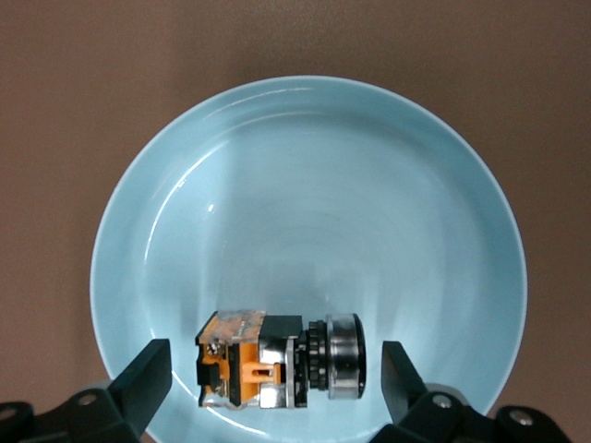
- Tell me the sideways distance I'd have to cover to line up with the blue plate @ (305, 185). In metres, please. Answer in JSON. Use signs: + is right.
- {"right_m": 0.013}
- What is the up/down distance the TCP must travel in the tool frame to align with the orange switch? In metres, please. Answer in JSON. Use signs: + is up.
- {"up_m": 0.015}
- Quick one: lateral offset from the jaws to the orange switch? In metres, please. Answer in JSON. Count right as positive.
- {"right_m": 0.002}
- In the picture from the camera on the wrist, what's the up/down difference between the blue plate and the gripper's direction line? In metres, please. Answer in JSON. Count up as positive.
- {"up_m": 0.080}
